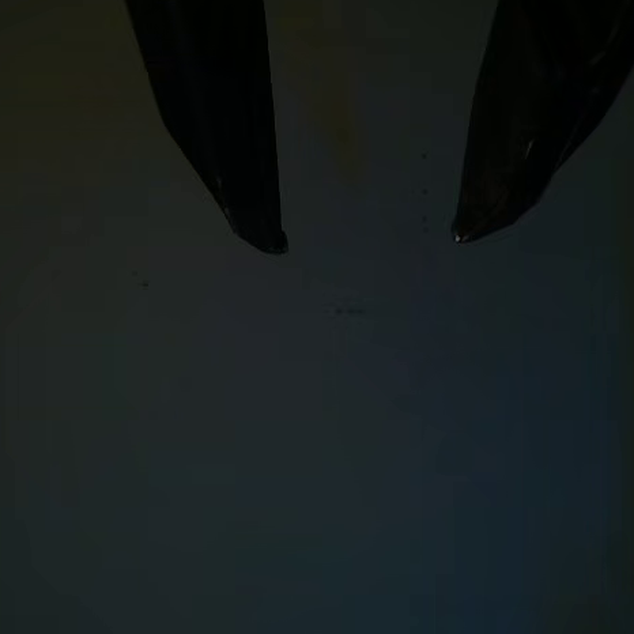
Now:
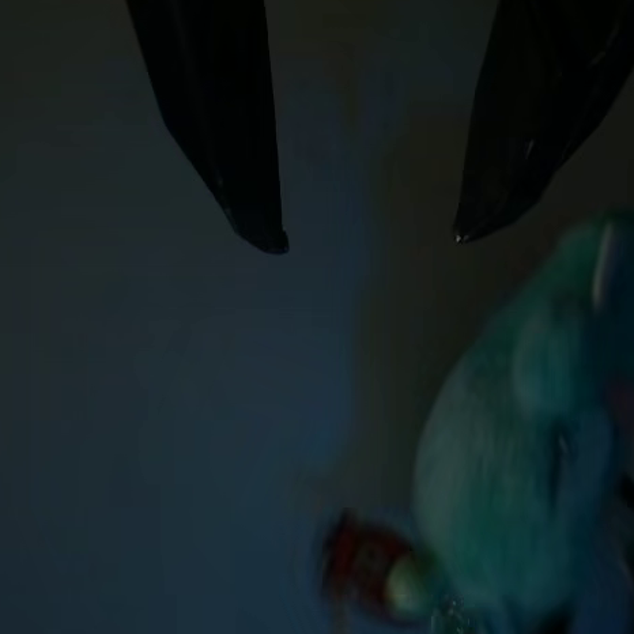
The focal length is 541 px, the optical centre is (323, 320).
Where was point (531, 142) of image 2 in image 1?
on the gripper
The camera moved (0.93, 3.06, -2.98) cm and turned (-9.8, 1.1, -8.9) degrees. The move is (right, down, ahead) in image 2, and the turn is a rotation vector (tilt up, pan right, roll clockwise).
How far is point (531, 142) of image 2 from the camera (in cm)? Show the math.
Same point in image 1: it moves with the camera, so can't triangulate
Depth by eye ≈ 8.1 cm
